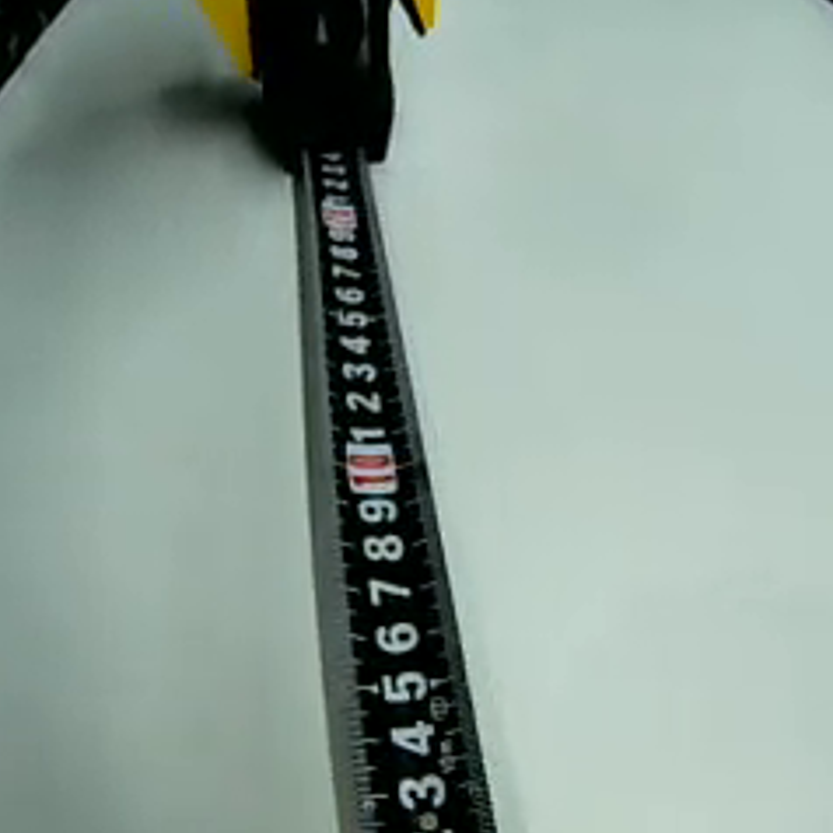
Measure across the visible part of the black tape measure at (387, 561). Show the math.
Real size ≈ 2.6 cm
Endpoints: (319, 574), (440, 551)
Size in pixels = √((440 − 319)² + (574 − 551)²) = 123 px
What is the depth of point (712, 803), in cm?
13.2
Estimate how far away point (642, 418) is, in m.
0.18
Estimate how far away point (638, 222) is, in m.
0.22
